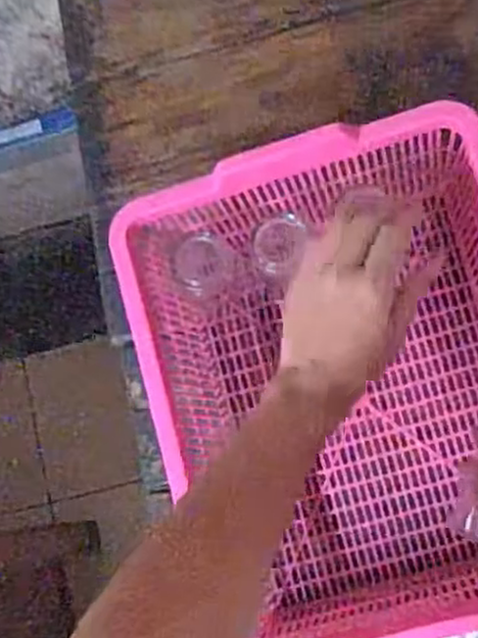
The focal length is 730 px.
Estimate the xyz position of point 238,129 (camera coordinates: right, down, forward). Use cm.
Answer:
(0.5, -17.9, 74.5)

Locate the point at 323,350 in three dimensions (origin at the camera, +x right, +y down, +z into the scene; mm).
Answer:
(58, 22, 480)

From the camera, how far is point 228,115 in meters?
0.747

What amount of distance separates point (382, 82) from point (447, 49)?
70mm

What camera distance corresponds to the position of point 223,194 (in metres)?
0.614

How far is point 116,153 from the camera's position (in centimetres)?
74.7

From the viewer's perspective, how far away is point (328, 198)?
2.000 ft

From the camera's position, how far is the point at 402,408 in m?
0.625

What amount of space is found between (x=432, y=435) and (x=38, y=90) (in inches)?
38.16

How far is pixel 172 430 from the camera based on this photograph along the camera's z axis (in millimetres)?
583

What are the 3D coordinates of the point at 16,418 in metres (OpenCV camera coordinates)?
(-0.392, 0.187, 1.369)

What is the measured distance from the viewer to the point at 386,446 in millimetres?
621

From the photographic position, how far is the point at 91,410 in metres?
1.434

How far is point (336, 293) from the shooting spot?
48.3 cm
